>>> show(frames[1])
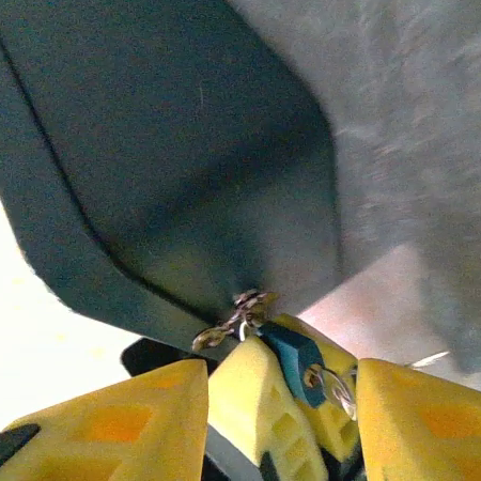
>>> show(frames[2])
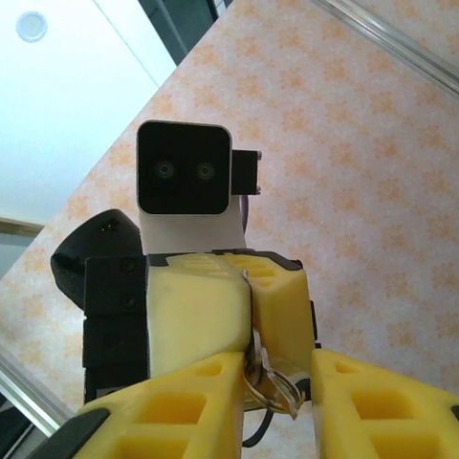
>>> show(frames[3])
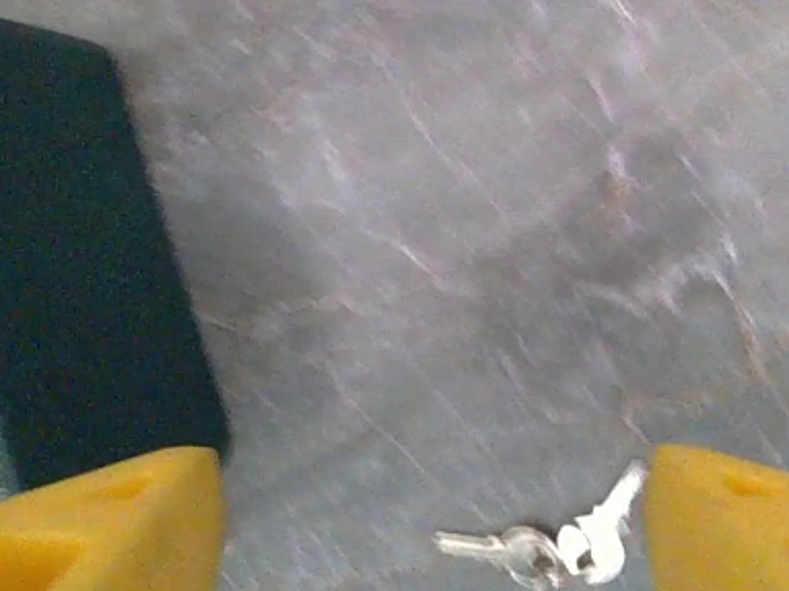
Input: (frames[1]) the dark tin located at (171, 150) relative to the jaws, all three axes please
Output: Estimate: 1.0 inches to the left, 1.8 inches up and 0.9 inches forward.
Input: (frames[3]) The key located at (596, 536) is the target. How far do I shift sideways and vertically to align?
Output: Approximately 1.5 inches to the right and 3.3 inches down.
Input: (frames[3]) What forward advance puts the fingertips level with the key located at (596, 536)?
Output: About 2.5 inches.
